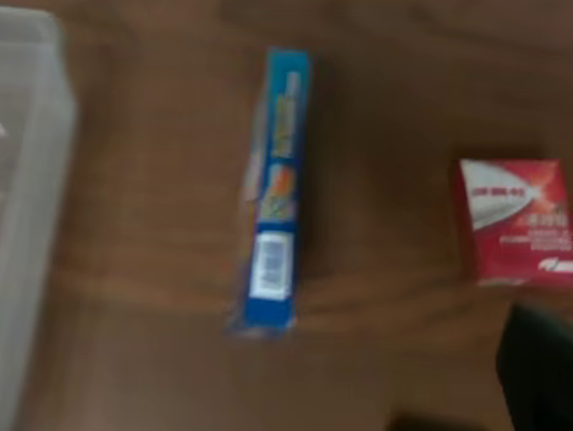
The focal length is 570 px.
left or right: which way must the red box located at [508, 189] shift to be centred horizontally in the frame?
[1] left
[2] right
1
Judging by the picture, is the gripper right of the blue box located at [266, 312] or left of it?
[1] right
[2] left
2
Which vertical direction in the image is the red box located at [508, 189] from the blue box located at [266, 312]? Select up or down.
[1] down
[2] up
2
